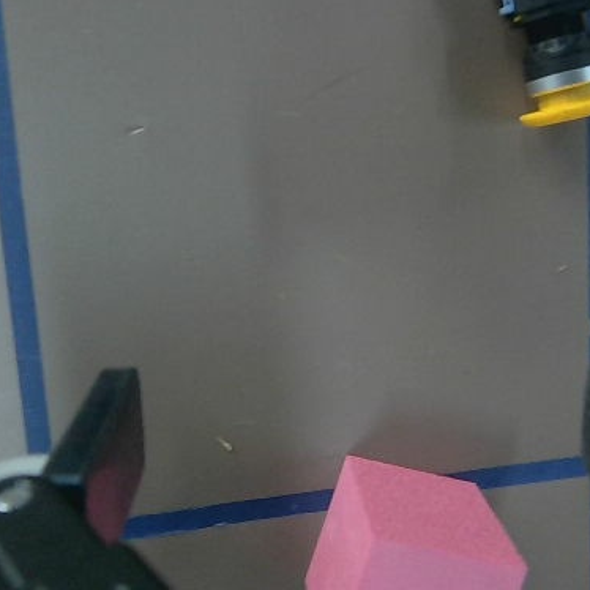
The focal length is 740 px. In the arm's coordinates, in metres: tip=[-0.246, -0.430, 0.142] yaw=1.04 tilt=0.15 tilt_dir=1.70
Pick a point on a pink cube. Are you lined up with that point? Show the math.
Pink cube: pixel (401, 527)
Where the gripper would land: (300, 264)
Offset right in the image ≈ 0.032 m
Offset up in the image ≈ -0.089 m
Image right, in the arm's axes = (cos(yaw), sin(yaw)) = (cos(1.04), sin(1.04)) = (0.506, 0.862)
Image up, in the arm's axes = (-sin(yaw), cos(yaw)) = (-0.862, 0.506)
Move = offset right × image right + offset up × image up = 0.032 × (0.506, 0.862) + (-0.089) × (-0.862, 0.506) = (0.093, -0.017) m
New position = tip + move = (-0.246, -0.430) + (0.093, -0.017) = (-0.153, -0.447) m
Length of the move = √(0.093² + (-0.017)²) = 0.095 m
Lined up (within 0.02 m)? 0.095 ≥ 0.02, so no
